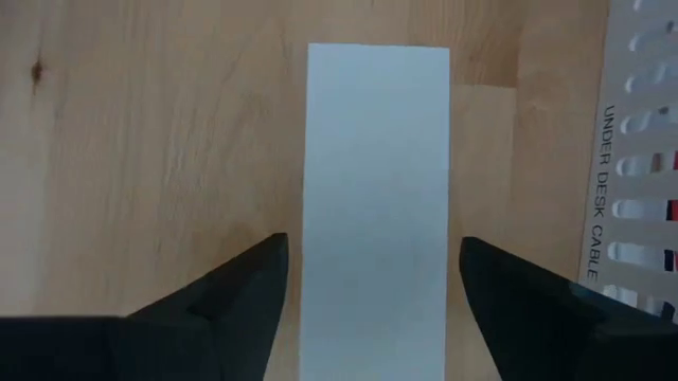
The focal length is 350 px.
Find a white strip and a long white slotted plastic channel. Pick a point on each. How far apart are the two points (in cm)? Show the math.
White strip: pixel (377, 112), depth ≈ 13.1 cm
Long white slotted plastic channel: pixel (629, 245), depth ≈ 11.2 cm
Offset across the image ≈ 9.4 cm
Depth offset = 13.1 - 11.2 = 1.9 cm
Straight-line distance = sqrt(offset across the image^2 + depth offset^2) = sqrt(9.4^2 + 1.9^2) = 9.6 cm
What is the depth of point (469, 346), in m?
0.130
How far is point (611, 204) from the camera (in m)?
0.121
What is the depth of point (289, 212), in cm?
12.9
